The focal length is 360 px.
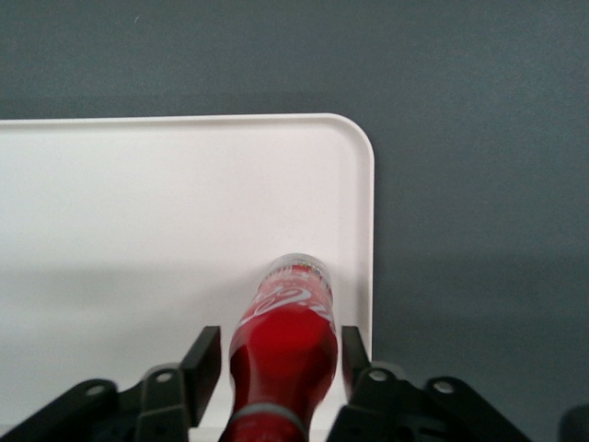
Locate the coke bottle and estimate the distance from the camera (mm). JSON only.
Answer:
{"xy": [281, 344], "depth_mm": 148}

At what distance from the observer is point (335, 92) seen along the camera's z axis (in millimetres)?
264

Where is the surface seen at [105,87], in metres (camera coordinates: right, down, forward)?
(-0.148, -0.102, 0.269)

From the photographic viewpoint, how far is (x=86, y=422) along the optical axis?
96mm

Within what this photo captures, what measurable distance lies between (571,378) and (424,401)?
0.264 m

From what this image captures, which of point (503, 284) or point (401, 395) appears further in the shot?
point (503, 284)

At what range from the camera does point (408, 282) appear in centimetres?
27.8

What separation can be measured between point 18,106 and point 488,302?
0.397m

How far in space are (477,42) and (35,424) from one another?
1.035 ft

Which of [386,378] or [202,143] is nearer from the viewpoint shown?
[386,378]

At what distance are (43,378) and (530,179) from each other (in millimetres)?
424

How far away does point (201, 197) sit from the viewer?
27.4 cm

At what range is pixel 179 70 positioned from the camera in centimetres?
26.6

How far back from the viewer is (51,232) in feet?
0.923

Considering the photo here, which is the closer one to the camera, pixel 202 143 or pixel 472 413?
pixel 472 413

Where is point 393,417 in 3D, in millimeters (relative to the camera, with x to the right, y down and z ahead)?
(23, 48, 86)

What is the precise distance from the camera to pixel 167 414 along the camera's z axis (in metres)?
0.093

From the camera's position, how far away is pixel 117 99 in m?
0.270
